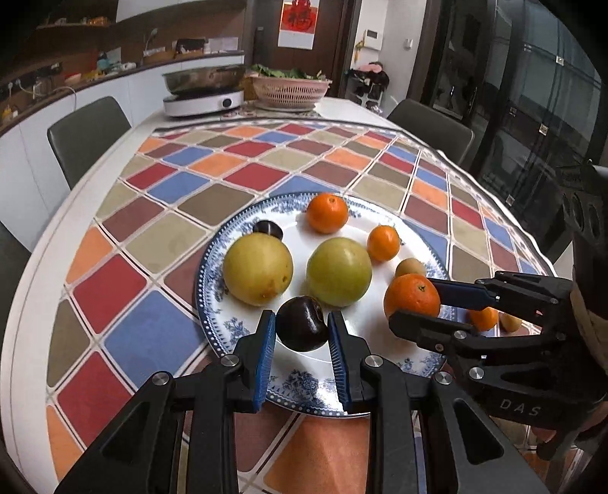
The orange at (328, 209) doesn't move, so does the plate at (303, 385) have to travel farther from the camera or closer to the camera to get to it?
farther

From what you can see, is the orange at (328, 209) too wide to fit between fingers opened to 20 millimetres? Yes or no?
Yes

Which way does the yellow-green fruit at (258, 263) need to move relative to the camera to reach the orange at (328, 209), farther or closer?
farther

